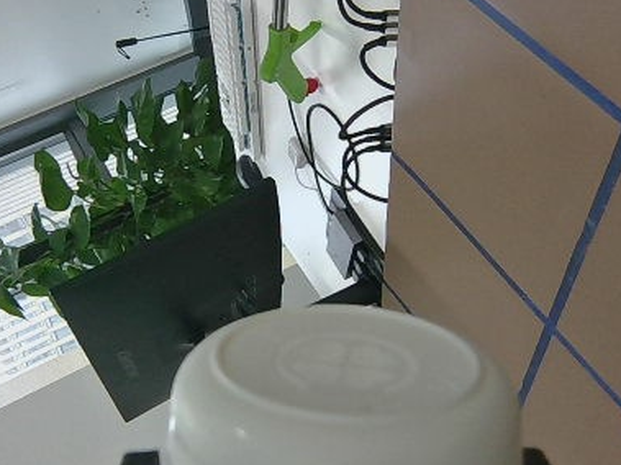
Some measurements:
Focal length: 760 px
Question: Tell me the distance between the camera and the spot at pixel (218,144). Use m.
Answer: 2.821

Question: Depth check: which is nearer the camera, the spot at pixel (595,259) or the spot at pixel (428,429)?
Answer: spot at pixel (428,429)

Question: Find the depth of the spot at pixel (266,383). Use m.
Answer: 0.115

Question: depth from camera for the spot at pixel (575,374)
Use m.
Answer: 0.655

